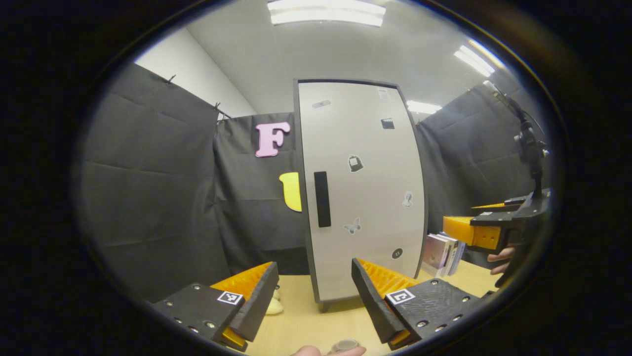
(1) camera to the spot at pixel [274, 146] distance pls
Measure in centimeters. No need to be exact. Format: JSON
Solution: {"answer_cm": 101}
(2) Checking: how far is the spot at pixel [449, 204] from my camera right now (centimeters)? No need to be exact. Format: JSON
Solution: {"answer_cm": 86}
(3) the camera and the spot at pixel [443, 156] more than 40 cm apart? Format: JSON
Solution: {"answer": true}
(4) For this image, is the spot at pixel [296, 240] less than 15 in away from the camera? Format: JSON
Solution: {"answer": false}
